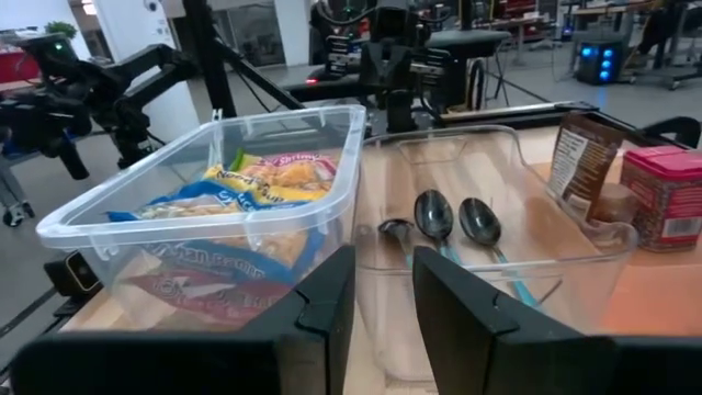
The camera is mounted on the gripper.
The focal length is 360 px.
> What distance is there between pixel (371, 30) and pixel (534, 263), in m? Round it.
The vector from pixel (371, 30) to pixel (534, 263) has a length of 0.40 m.
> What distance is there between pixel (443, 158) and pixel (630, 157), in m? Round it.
The vector from pixel (443, 158) to pixel (630, 157) has a length of 0.29 m.
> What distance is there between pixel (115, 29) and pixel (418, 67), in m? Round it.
The vector from pixel (115, 29) to pixel (418, 67) has a length of 2.56 m.
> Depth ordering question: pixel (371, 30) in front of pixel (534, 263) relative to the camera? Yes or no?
no
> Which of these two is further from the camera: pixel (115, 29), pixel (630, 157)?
Of pixel (115, 29) and pixel (630, 157), the more remote from the camera is pixel (115, 29).
